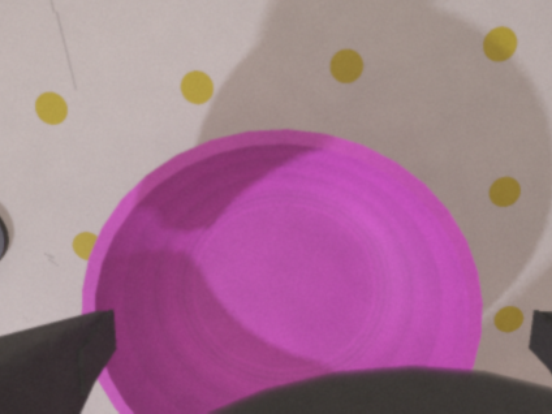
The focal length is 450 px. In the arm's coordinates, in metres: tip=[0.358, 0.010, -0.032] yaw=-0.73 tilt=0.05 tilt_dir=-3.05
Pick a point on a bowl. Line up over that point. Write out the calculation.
Bowl: pixel (276, 272)
Going straight down, the gripper lands at: (321, 291)
Gap right in the image ≈ -0.012 m
Gap up in the image ≈ 0.006 m
Image right, in the arm's axes = (cos(yaw), sin(yaw)) = (cos(-0.73), sin(-0.73)) = (0.745, -0.667)
Image up, in the arm's axes = (-sin(yaw), cos(yaw)) = (0.667, 0.745)
Move = gap right × image right + gap up × image up = -0.012 × (0.745, -0.667) + 0.006 × (0.667, 0.745) = (-0.005, 0.012) m
New position = tip + move = (0.358, 0.010) + (-0.005, 0.012) = (0.353, 0.022) m
Distance to move = √((-0.005)² + 0.012²) = 0.013 m
Lined up to begin with (within 0.02 m)? 0.013 < 0.02, so yes
